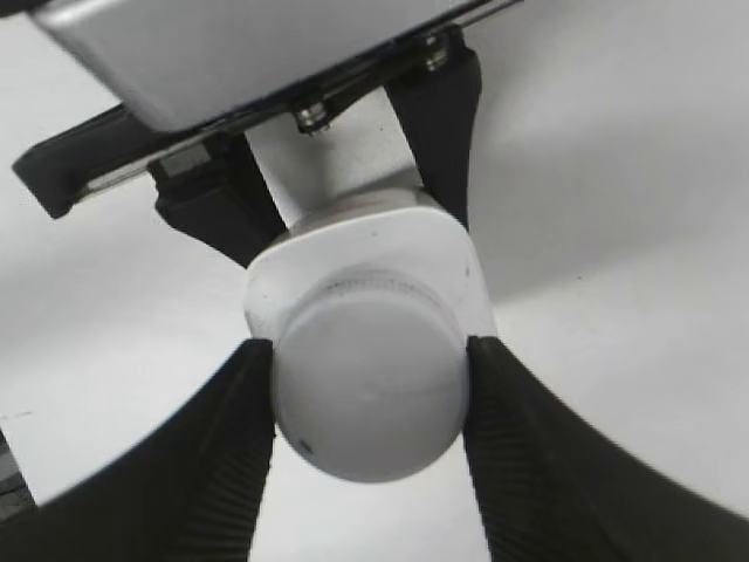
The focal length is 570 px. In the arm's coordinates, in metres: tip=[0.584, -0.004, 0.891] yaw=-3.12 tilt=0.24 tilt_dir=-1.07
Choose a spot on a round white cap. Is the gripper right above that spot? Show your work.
Round white cap: pixel (369, 379)
Spot straight below the gripper: (371, 380)
Gap right in the picture ≈ 0.001 m
Gap up in the picture ≈ 0.007 m
Picture right, in the arm's axes = (cos(yaw), sin(yaw)) = (cos(-3.12), sin(-3.12)) = (-1.000, -0.022)
Picture up, in the arm's axes = (-sin(yaw), cos(yaw)) = (0.022, -1.000)
Move = gap right * picture right + gap up * picture up = 0.001 * (-1.000, -0.022) + 0.007 * (0.022, -1.000) = (-0.001, -0.007) m
Goal = tip + move = (0.584, -0.004) + (-0.001, -0.007) = (0.583, -0.011) m
Distance to move = sqrt((-0.001)^2 + (-0.007)^2) = 0.007 m
Lined up (within 0.02 m)? 0.007 < 0.02, so yes
